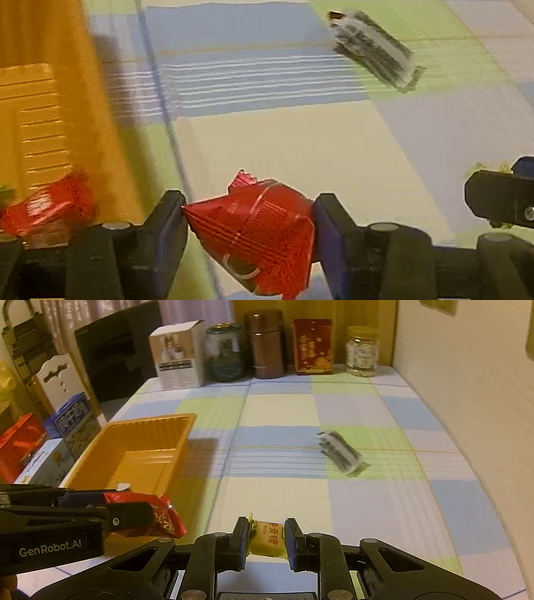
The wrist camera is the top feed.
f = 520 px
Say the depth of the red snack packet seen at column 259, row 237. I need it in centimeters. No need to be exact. 14
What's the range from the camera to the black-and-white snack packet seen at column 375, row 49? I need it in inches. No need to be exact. 18
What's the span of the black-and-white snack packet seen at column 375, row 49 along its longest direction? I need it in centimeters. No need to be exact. 10
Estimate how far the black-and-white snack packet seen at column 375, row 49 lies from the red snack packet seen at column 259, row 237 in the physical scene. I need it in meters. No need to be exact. 0.34
